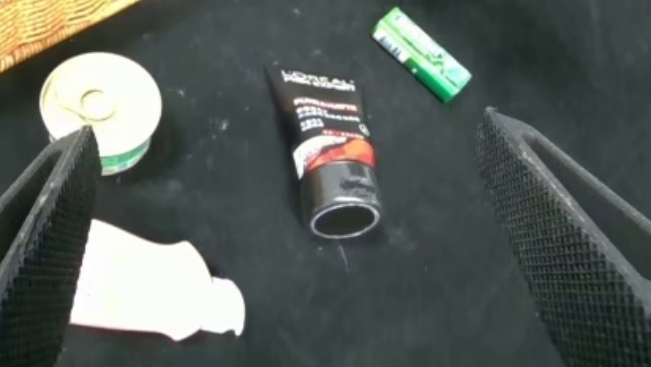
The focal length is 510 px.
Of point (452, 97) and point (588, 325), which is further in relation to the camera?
point (452, 97)

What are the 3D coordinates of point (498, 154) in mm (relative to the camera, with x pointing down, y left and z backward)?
(-7, -36, -116)

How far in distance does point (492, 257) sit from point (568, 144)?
0.138 m

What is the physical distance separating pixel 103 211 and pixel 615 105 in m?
0.446

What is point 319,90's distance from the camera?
1.152 ft

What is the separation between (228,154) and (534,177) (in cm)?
24.6

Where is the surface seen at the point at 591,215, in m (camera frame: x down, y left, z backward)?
(0.005, -0.046, -0.098)

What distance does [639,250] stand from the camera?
0.302 ft

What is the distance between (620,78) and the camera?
1.673ft

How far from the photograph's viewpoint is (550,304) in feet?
0.335

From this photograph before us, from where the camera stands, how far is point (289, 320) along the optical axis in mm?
302

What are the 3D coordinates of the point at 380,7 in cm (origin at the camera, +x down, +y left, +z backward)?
(-14.7, -4.4, -42.9)

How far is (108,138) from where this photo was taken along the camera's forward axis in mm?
261

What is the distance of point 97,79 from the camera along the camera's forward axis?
27.0 cm

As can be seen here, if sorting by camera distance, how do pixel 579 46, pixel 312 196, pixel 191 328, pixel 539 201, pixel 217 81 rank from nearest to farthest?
1. pixel 539 201
2. pixel 191 328
3. pixel 312 196
4. pixel 217 81
5. pixel 579 46

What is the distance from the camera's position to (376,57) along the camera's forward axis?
1.336 feet

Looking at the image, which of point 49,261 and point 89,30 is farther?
point 89,30

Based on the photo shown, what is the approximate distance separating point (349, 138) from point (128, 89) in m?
0.136

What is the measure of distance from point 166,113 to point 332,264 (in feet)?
0.471

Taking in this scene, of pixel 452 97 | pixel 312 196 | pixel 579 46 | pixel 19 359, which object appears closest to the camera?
pixel 19 359

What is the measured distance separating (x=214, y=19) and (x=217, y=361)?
0.233m

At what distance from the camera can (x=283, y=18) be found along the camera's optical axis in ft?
1.267

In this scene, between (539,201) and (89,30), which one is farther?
(89,30)
